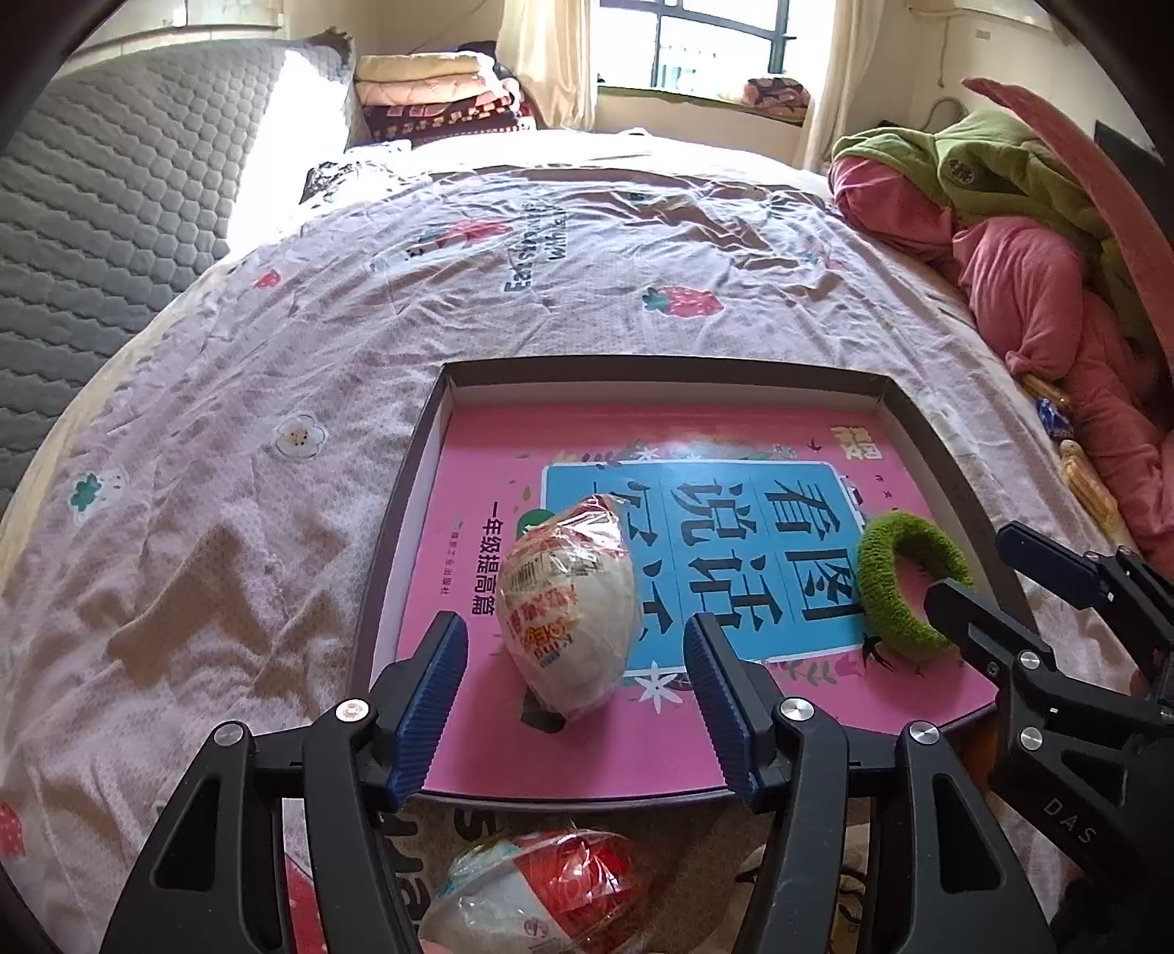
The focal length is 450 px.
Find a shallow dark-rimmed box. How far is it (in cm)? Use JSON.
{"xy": [412, 500], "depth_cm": 20.3}
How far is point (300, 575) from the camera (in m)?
0.19
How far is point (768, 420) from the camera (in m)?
0.26
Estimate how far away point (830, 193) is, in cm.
74.9
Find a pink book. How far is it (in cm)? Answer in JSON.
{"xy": [661, 742], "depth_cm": 14.8}
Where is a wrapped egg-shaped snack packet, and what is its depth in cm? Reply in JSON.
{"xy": [569, 613], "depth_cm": 13.1}
